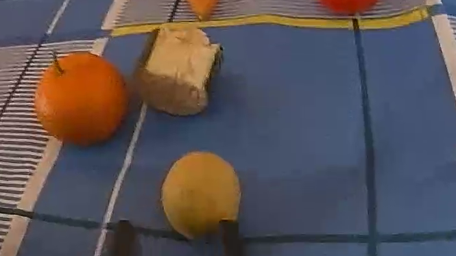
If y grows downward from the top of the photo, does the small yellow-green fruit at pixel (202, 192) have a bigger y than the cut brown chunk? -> yes
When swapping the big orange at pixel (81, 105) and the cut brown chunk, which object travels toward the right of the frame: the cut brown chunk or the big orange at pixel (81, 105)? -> the big orange
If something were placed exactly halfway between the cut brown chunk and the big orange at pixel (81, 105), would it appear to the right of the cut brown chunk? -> no
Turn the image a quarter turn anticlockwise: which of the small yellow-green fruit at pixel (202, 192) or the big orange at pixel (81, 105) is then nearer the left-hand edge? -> the big orange
